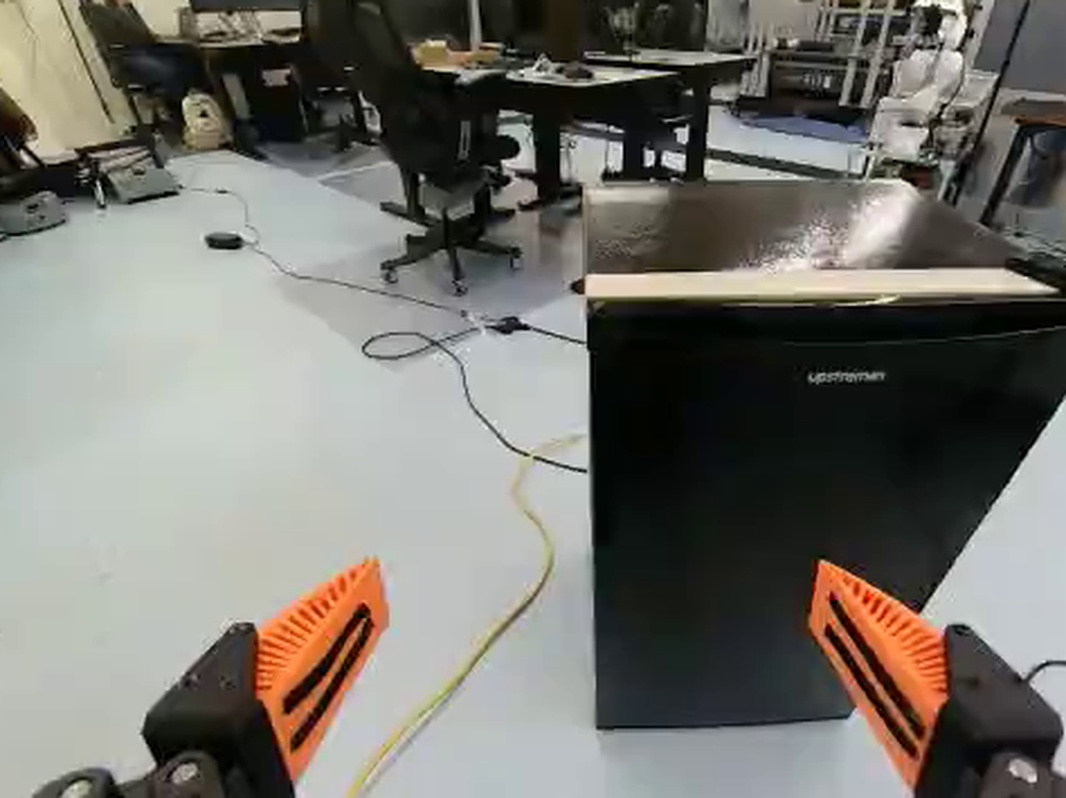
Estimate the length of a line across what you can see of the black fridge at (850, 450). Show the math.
Real span ~ 45.0 cm
Edges: (591, 457), (1030, 446)
Span in the image = sqrt((1030 - 591)**2 + (457 - 446)**2) = 439 px
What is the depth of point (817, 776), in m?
0.891
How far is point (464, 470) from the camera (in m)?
1.467
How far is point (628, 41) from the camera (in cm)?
220.1
